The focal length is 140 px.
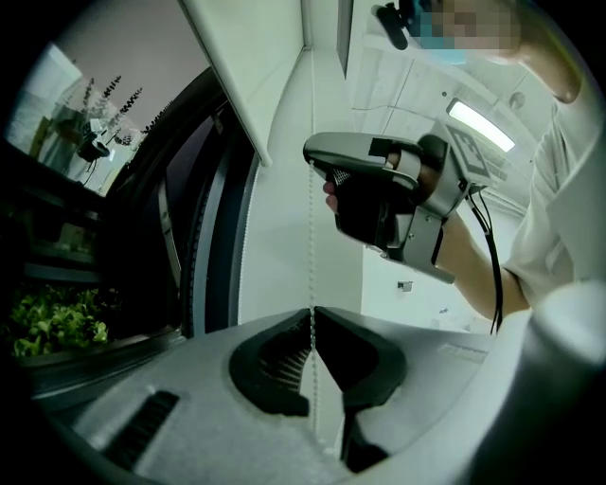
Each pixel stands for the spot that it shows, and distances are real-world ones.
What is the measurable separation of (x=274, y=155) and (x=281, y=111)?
0.18 meters

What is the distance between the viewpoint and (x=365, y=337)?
0.198 ft

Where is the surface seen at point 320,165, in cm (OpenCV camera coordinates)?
(1.5, -7.6, 13.2)

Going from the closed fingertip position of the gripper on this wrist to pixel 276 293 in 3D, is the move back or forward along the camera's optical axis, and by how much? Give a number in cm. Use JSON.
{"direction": "forward", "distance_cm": 13.5}

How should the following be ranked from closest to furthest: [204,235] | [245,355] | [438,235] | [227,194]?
1. [245,355]
2. [438,235]
3. [204,235]
4. [227,194]

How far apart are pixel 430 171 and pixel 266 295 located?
280mm

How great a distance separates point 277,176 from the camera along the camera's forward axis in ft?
0.93

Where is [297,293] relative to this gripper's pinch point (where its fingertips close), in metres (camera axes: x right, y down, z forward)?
(-0.022, 0.038, 0.133)

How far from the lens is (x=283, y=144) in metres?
0.30

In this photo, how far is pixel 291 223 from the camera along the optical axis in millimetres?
266

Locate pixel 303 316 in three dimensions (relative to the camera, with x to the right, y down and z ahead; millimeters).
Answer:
(-1, 53, 94)

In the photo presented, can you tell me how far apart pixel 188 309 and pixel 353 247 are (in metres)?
0.30

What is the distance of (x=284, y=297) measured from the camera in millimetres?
243

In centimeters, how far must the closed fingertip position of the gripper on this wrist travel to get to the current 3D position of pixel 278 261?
15.6

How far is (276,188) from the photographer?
280 millimetres

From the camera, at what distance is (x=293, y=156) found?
0.959 ft

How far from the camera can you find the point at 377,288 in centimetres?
163.8

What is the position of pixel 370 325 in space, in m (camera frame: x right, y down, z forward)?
(0.038, 0.049, 0.072)

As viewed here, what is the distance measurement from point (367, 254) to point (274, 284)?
1721mm

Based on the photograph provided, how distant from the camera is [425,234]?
0.300 feet

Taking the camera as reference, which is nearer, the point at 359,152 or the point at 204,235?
the point at 359,152

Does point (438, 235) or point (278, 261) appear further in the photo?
point (278, 261)

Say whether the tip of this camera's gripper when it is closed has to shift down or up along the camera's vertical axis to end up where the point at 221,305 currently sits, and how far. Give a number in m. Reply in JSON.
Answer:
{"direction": "down", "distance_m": 0.056}

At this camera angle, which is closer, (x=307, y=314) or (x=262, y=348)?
(x=262, y=348)

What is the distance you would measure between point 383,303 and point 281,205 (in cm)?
186.9

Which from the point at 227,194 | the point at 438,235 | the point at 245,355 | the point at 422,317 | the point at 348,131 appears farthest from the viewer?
the point at 422,317

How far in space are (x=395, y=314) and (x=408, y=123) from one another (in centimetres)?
232.9
